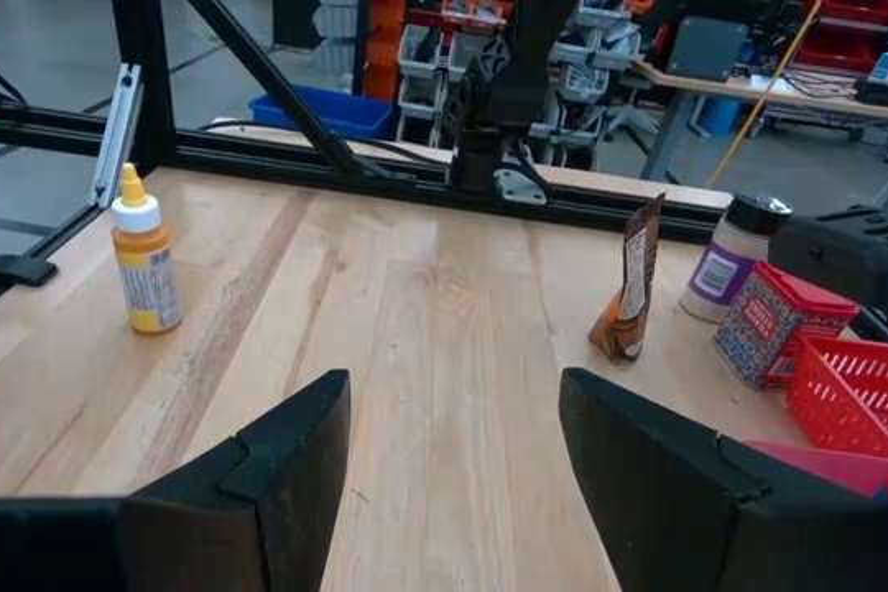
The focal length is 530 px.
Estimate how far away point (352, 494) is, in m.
0.294
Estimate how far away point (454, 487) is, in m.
0.306
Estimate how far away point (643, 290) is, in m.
0.392
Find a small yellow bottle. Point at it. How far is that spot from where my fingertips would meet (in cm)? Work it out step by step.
Where the fingertips would meet: pixel (454, 391), depth ~ 10.9 cm
Small yellow bottle: pixel (138, 235), depth ~ 33.4 cm
Forward = object depth - fingertip depth = 33.4 - 10.9 = 22.5 cm
Right of the fingertips ~ -17.7 cm
Down from the fingertips ~ -5.9 cm
Distance = sqrt(forward**2 + right**2 + down**2) = sqrt(22.5**2 + (-17.7)**2 + (-5.9)**2) = 29.2 cm
